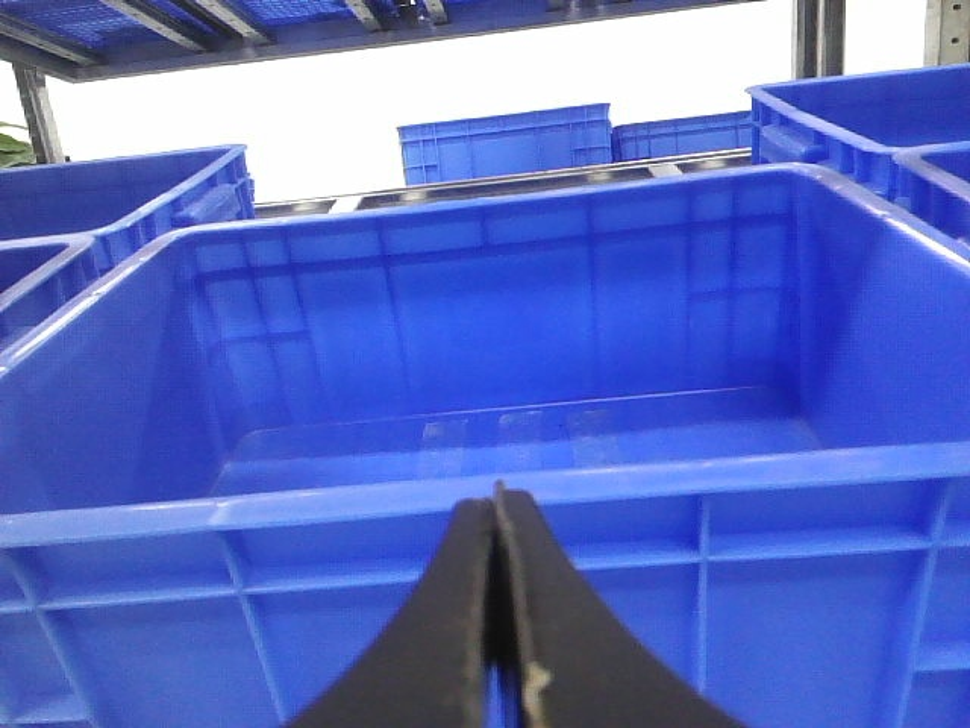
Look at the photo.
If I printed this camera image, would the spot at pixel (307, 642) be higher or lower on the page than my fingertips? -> In the camera image, the spot at pixel (307, 642) appears lower than the fingertips.
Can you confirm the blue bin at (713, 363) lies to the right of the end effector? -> yep
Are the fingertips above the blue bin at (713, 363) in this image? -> Nope.
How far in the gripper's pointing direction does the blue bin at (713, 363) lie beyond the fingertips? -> I'd say 15.2 in.
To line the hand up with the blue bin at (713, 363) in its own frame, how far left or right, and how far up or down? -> You'd move 6.4 in to the right and 4.8 in down.
